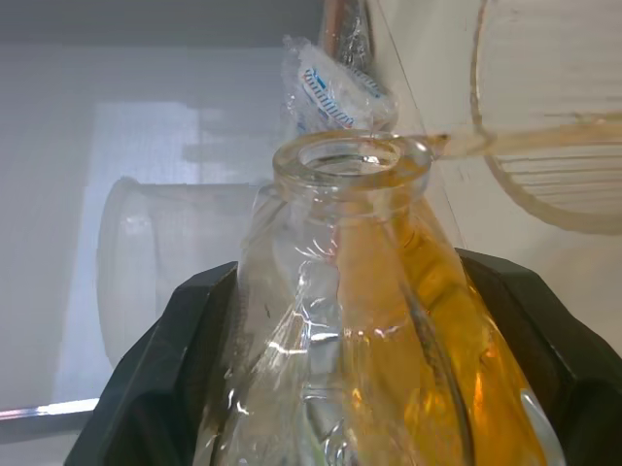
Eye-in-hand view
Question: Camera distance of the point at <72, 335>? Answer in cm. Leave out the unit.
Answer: 50.8

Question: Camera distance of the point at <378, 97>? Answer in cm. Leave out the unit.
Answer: 35.8

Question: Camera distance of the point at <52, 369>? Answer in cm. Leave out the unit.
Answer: 48.8

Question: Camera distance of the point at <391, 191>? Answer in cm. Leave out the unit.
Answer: 7.9

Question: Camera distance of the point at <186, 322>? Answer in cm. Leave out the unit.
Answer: 6.8

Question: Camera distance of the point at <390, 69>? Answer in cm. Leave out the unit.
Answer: 36.6

